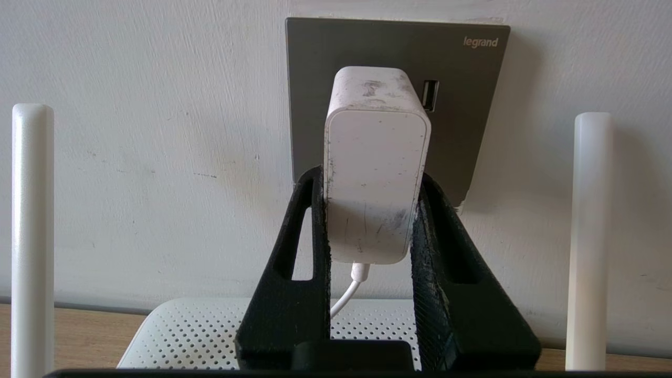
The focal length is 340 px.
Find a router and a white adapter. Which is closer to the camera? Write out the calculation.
Router: at (210, 331), depth ≈ 20.7 cm
White adapter: at (375, 173), depth ≈ 10.9 cm
Depths: 10.9 < 20.7
Answer: white adapter
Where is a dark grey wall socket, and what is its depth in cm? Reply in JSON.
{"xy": [461, 130], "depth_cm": 16.0}
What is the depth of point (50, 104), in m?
0.186
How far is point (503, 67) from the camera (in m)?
0.151
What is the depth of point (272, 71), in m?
0.163
